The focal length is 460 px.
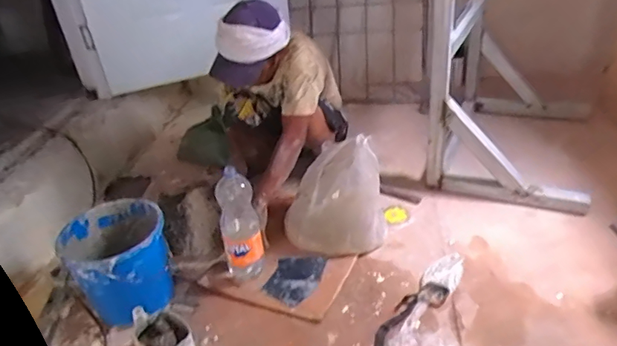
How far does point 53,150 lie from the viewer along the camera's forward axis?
1652mm

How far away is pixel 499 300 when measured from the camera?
3.900ft

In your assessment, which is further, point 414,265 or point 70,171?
point 70,171

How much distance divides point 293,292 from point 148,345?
1.299 ft

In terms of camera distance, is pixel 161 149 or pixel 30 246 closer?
pixel 30 246

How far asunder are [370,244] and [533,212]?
567 millimetres

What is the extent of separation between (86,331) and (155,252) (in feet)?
1.13

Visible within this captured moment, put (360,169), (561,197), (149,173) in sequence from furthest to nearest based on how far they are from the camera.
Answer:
1. (149,173)
2. (561,197)
3. (360,169)

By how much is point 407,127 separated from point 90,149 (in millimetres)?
1335

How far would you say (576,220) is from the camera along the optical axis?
1.44m

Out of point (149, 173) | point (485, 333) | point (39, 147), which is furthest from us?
point (149, 173)

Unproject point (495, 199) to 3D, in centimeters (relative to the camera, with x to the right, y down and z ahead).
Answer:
(63.5, 9.0, 155.0)

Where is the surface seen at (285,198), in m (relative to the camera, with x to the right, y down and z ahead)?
(-0.083, 0.091, 1.628)

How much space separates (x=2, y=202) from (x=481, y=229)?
147.7 cm

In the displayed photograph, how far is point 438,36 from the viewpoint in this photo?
4.431ft

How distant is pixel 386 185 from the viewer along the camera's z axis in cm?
170.1

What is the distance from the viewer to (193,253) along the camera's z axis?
1480 mm

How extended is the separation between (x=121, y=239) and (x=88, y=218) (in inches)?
4.27

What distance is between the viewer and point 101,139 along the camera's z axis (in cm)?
190.1

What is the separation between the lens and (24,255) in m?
1.42

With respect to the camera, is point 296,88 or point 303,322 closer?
point 303,322

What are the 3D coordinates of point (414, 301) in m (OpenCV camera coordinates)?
(0.278, 0.339, 1.200)

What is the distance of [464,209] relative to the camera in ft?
5.01
